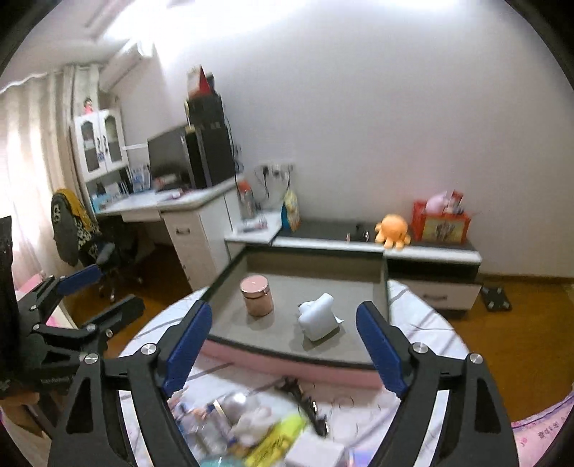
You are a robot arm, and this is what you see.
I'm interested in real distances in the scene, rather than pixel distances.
the point at [213, 174] to the point at [336, 92] straight line: 87.1 cm
extra depth of the point at [93, 224] over the point at [377, 147]: 43.8 cm
Distance (the point at [426, 245], the point at [93, 224]): 263.2 cm
distance from the point at [362, 67] to the point at [231, 320]: 135.2 cm
camera range to the point at [213, 174]: 122.9 cm
more distant: the point at [231, 320] or the point at [426, 245]: the point at [426, 245]
depth at the point at [362, 67]: 87.5 cm
